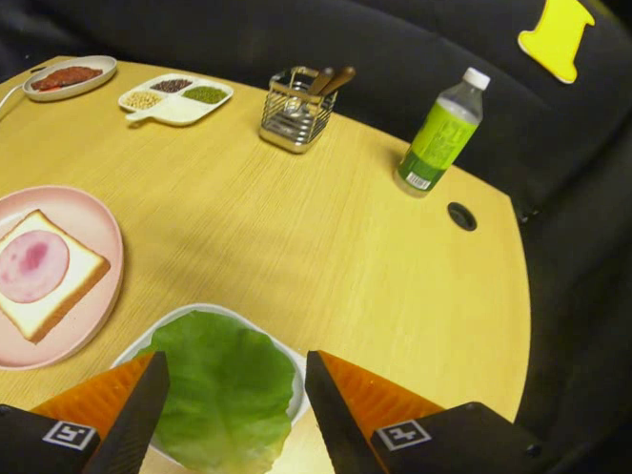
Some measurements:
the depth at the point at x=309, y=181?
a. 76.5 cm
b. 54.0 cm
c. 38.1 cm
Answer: c.
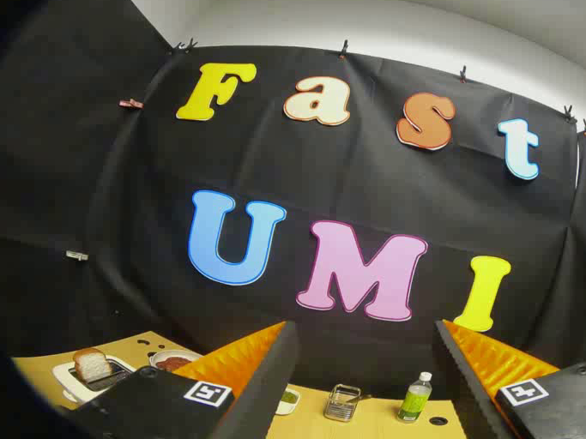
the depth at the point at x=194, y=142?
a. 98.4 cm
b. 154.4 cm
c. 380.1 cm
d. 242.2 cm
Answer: a.
